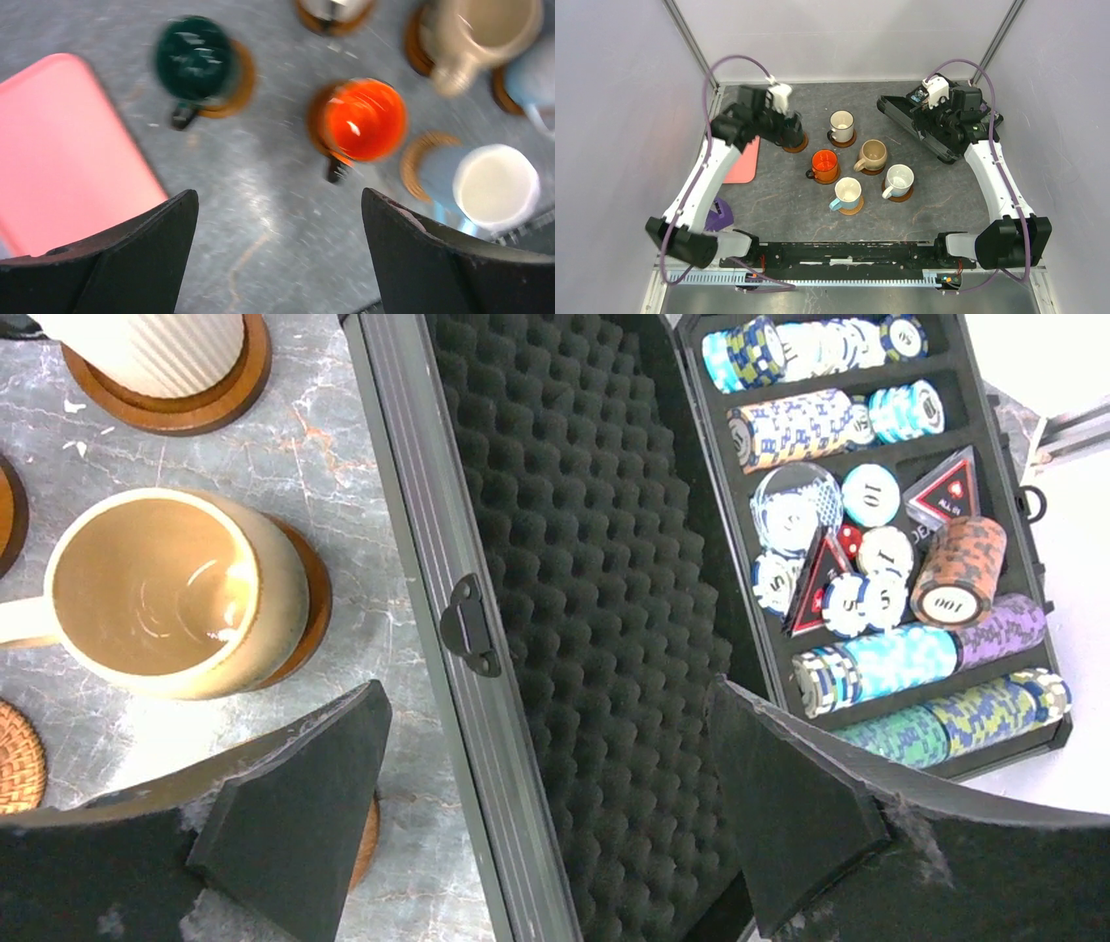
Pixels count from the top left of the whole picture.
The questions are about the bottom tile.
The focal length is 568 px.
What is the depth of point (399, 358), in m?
0.187
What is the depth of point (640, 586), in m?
0.290
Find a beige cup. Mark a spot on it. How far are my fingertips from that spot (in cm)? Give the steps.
Where the fingertips would meet: pixel (546, 694), depth ≈ 15.0 cm
Beige cup: pixel (163, 594), depth ≈ 29.3 cm
Forward = object depth - fingertip depth = 29.3 - 15.0 = 14.3 cm
Right of the fingertips ≈ -20.2 cm
Down from the fingertips ≈ -3.5 cm
Distance = √(forward² + right² + down²) = √(14.3² + (-20.2)² + (-3.5)²) = 25.0 cm
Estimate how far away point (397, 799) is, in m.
0.347
